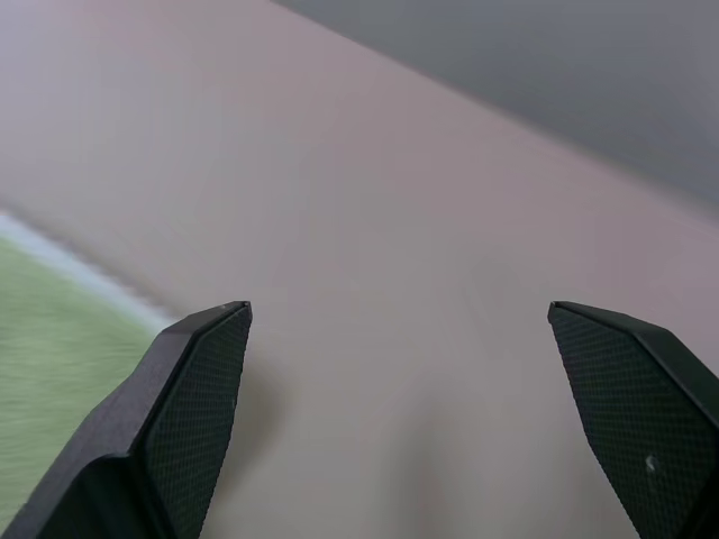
Prompt: What's the distance from my viewpoint to the point at (175, 484)?
Response: Depth: 6.3 centimetres.

Prompt: Tell me the distance from the viewpoint to the point at (619, 320).
Response: It's about 7.9 centimetres away.

Prompt: is the point at (635, 456) further away than 4 centimetres from cam
(Y/N)
Response: Y.

Prompt: Need depth of the point at (219, 449) from the camera.
Response: Roughly 7.9 centimetres.

Prompt: depth from camera for the point at (649, 387)
Response: Approximately 6.8 centimetres.

Prompt: How far back from the lens is the point at (675, 404)?
Response: Estimated at 6.3 centimetres.

Prompt: From the camera, how far is the point at (154, 353)?
Response: The camera is 7.0 centimetres from the point at (154, 353).

